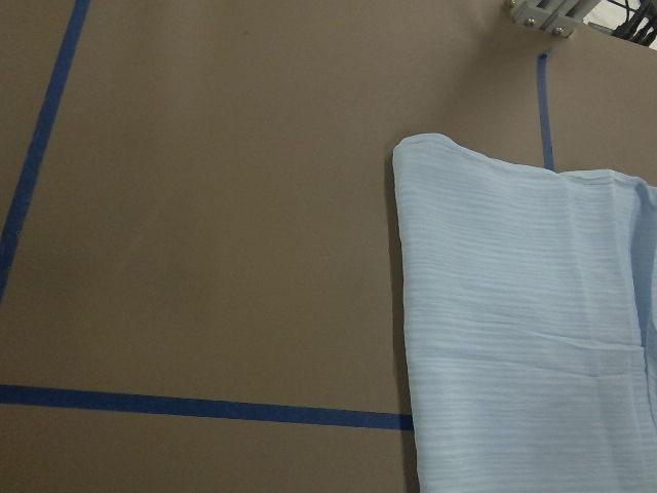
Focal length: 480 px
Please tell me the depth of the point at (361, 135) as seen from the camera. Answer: Estimated at 38 centimeters.
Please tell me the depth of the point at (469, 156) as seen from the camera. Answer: Estimated at 39 centimeters.
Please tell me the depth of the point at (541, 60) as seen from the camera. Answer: Estimated at 46 centimeters.
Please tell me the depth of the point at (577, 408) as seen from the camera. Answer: Estimated at 35 centimeters.
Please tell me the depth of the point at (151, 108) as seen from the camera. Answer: Estimated at 33 centimeters.
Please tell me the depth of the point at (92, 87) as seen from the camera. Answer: Estimated at 33 centimeters.
